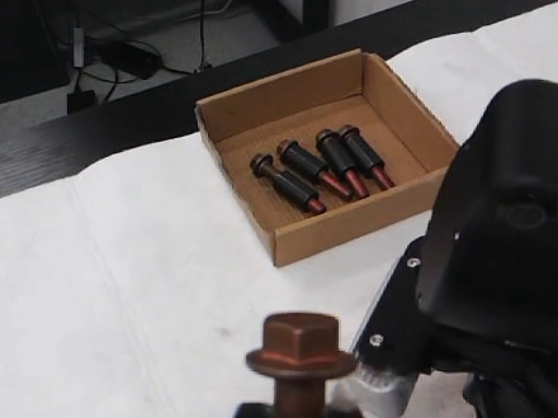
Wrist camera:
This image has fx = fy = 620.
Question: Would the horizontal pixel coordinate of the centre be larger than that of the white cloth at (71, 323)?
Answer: yes

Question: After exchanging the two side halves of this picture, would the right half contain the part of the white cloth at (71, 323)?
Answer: yes

